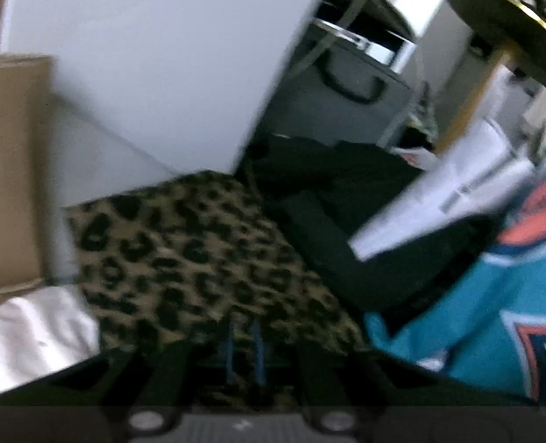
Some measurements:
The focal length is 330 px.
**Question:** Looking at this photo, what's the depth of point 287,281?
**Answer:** about 24.8cm

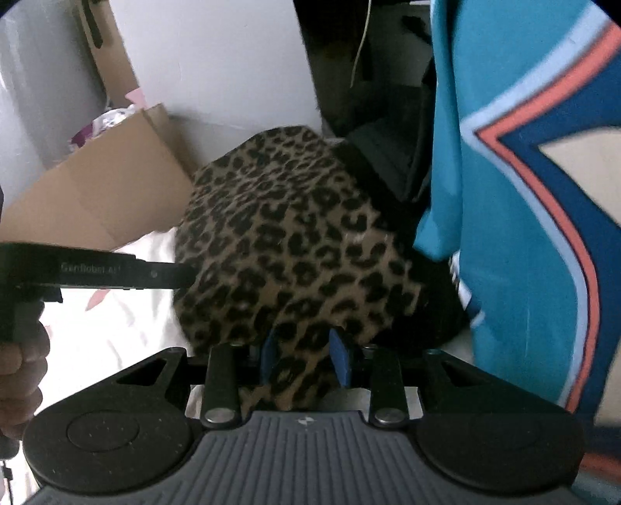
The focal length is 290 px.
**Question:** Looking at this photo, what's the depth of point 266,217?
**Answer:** about 24.5cm

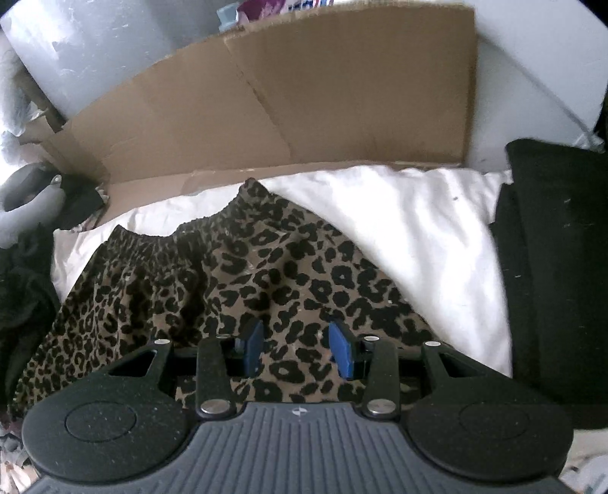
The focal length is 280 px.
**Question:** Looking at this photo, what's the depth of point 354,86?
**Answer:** about 23.2cm

